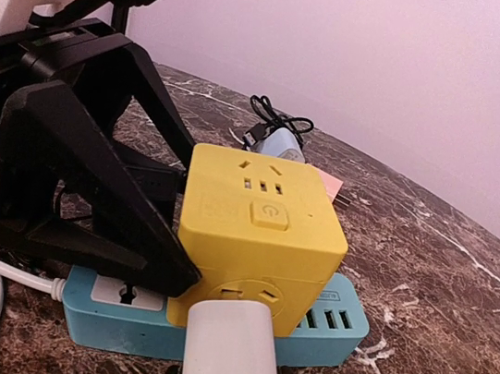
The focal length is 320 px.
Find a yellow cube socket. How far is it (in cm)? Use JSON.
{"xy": [261, 233], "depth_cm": 10.7}
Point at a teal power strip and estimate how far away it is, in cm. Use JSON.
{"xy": [335, 325], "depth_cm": 15.3}
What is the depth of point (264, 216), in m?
0.110
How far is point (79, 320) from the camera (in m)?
0.129
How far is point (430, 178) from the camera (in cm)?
45.9
